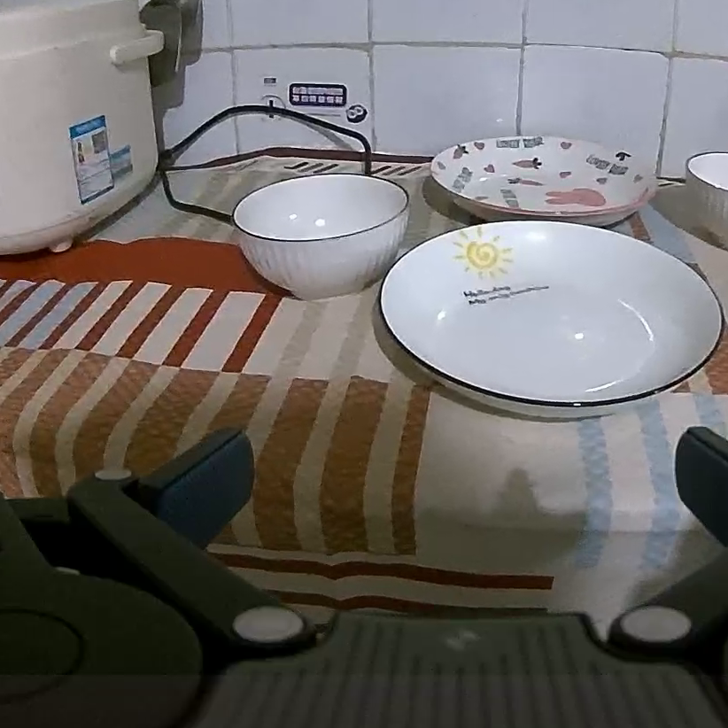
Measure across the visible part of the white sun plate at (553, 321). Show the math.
True size ≈ 19.9 cm
Edge pixels: (377, 318), (724, 318)
Size in the image = 724 − 377 = 347 px
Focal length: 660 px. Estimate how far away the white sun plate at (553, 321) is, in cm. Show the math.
Distance from the camera = focal length × true size ÷ size in the image = 660 × 19.9 ÷ 347 = 37.9 cm
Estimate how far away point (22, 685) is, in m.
0.043
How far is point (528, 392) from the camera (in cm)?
34.9
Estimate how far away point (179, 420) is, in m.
0.325
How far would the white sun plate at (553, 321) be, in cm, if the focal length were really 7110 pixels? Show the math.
Distance from the camera = focal length × true size ÷ size in the image = 7110 × 19.9 ÷ 347 = 407.7 cm
